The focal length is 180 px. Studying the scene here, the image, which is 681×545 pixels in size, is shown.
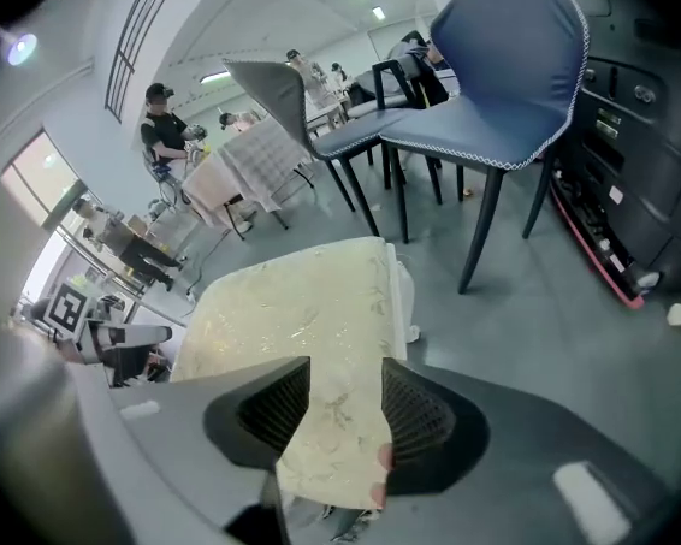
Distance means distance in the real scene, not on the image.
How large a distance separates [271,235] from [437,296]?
3.819 ft

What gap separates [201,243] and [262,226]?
56.60 inches

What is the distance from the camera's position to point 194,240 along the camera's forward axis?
256.2cm

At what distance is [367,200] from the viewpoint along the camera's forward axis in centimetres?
98.7

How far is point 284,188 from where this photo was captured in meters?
1.813

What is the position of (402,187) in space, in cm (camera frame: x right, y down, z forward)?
(18.8, -26.3, 51.4)

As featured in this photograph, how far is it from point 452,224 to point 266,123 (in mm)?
1252

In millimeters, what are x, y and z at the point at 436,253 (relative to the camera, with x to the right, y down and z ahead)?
(343, -70, 609)

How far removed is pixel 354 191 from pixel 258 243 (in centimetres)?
100.1

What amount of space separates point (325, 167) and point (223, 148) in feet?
3.517

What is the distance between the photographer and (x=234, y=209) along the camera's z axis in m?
1.458

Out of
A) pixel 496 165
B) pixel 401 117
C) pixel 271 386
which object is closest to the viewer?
pixel 271 386

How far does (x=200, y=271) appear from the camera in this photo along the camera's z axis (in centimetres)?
165.6

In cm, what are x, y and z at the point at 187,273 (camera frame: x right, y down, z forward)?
(-184.0, 0.9, 184.4)

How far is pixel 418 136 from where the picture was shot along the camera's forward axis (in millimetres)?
322

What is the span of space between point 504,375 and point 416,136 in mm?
604

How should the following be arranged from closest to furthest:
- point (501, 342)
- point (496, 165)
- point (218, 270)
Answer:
1. point (496, 165)
2. point (501, 342)
3. point (218, 270)

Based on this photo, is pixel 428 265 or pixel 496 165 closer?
pixel 496 165

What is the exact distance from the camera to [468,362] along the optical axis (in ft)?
1.260

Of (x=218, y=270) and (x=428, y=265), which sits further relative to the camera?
(x=218, y=270)

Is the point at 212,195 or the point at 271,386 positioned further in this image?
the point at 212,195

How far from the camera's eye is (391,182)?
965 mm

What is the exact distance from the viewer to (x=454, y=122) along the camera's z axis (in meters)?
0.297
